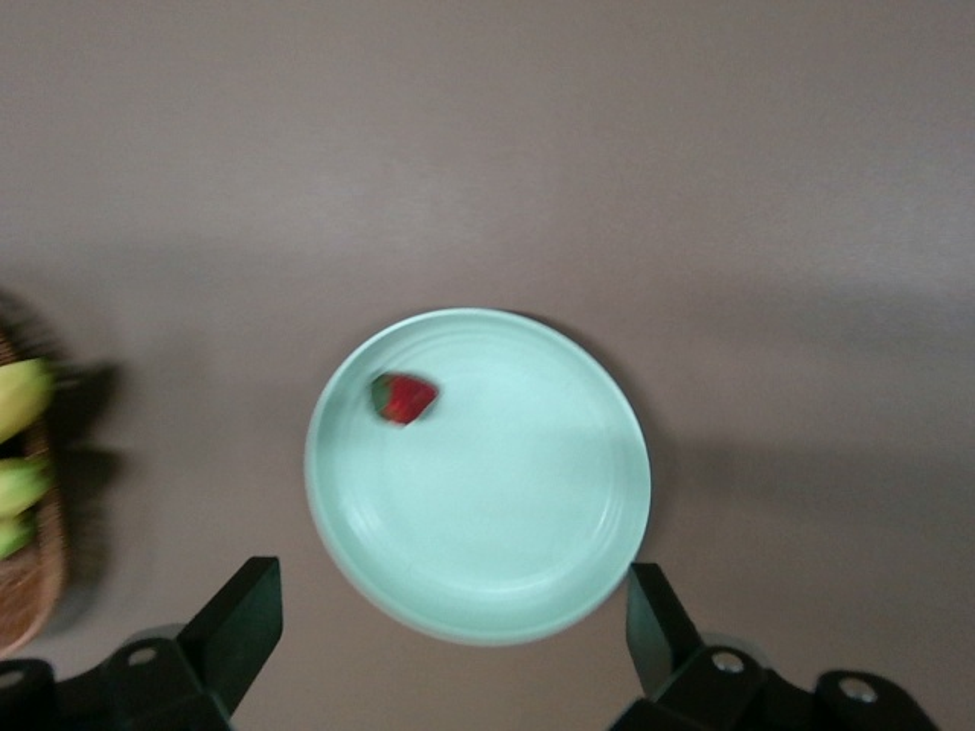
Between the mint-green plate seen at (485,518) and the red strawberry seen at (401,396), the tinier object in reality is the red strawberry.
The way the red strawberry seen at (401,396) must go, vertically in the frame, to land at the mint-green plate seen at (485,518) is down.
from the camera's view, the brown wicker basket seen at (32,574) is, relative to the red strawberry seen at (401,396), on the left.
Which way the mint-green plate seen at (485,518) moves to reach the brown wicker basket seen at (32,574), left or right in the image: left.
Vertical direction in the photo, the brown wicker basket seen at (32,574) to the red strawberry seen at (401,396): up.
